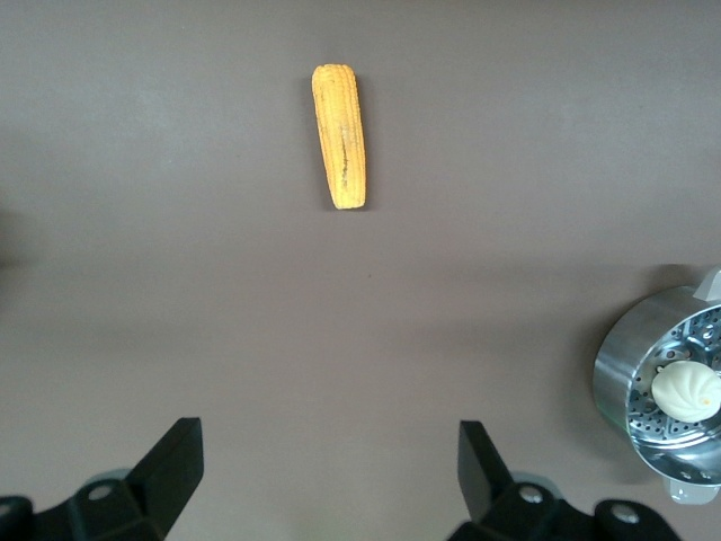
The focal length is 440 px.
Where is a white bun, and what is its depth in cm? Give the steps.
Position in the image: (687, 389)
Edges: (685, 361), (685, 422)
Span in the image = 422 − 361 = 61 px
Actual span ≈ 7.9 cm
Distance from the camera = focal length × actual span ÷ span in the image = 440 × 7.9 ÷ 61 = 57.0 cm
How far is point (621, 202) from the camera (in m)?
0.54
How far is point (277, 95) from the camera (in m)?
0.50
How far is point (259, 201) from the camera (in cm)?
52.8
